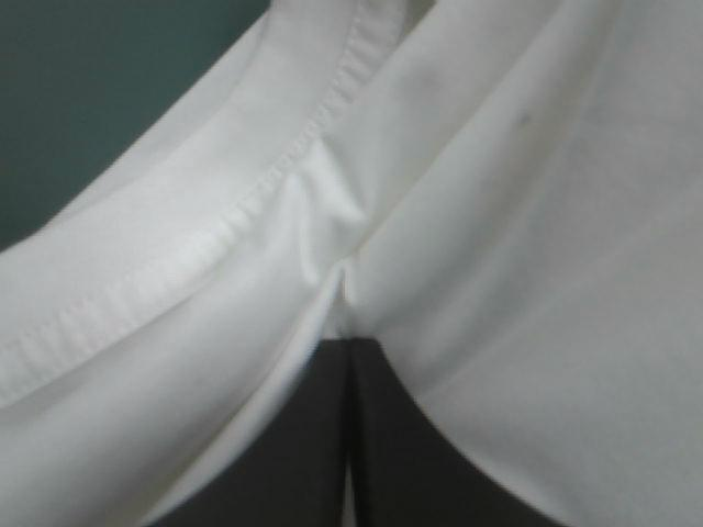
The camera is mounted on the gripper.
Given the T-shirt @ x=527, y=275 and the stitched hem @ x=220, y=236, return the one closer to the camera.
stitched hem
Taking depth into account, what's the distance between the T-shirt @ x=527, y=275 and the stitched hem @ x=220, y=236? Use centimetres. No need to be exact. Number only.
8
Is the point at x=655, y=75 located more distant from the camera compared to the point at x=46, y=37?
yes
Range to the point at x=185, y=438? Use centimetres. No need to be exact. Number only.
11
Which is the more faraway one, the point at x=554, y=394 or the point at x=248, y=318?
point at x=554, y=394
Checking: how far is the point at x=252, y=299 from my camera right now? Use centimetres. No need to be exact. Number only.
12
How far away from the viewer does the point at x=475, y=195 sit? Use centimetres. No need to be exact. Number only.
13
